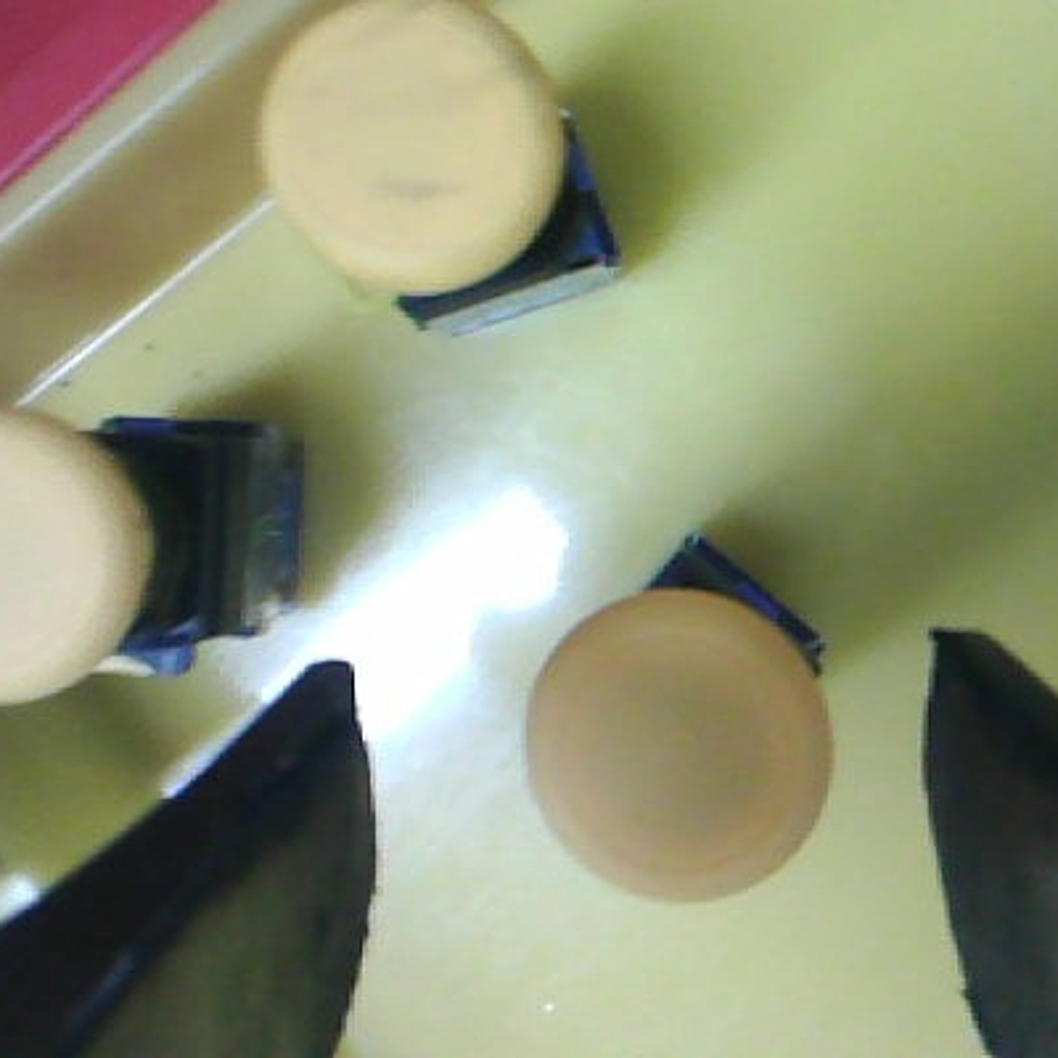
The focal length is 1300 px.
the yellow button at <681, 726> width across - 3.7 cm
the yellow button at <681, 726> camera depth - 15.8 cm
